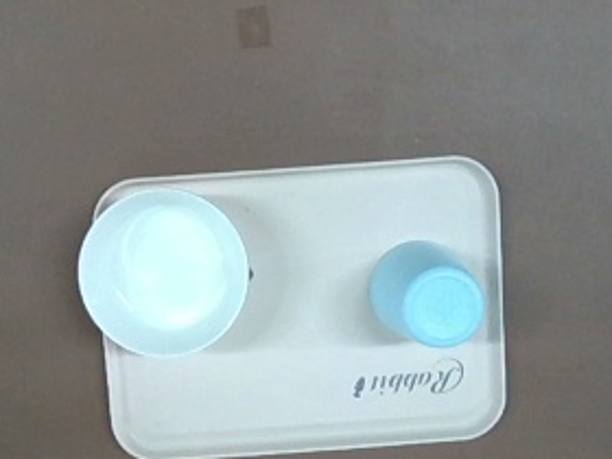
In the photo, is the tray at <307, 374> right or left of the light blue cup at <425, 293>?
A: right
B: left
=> B
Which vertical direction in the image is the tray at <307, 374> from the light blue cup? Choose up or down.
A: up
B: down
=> B
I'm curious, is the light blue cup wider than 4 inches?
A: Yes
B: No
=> B
